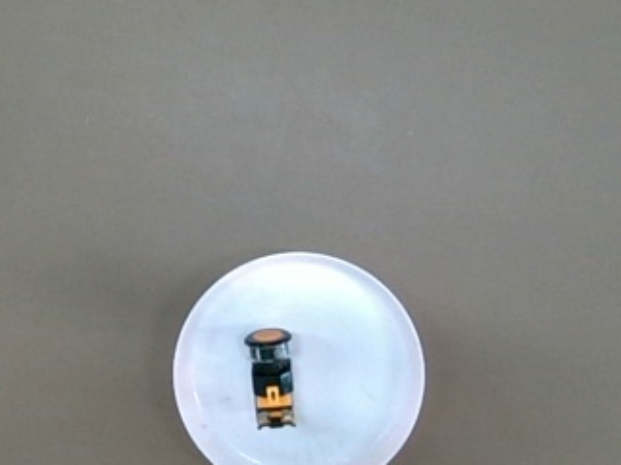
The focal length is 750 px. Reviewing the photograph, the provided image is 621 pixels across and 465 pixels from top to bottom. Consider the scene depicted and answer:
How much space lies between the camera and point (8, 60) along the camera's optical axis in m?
0.550

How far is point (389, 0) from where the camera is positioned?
551 millimetres

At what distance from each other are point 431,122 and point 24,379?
36.8 centimetres

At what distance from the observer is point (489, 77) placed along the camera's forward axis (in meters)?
0.554

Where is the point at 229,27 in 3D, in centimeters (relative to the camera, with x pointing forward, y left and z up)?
(55.1, 6.0, 15.0)

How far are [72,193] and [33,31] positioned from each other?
12.4 centimetres

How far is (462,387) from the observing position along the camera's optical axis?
56.5 centimetres

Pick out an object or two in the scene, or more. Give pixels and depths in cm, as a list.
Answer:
- orange switch (268,371): 52.8 cm
- pink plate (366,421): 56.1 cm

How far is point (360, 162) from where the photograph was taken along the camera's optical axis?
0.556 meters

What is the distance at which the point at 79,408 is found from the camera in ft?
1.849

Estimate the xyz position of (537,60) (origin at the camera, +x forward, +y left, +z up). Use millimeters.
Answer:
(554, -162, 123)

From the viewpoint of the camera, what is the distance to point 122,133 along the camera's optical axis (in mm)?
554

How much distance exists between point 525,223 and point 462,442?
171mm

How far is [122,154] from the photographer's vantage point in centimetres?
55.5

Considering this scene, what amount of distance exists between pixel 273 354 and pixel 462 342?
0.144 metres
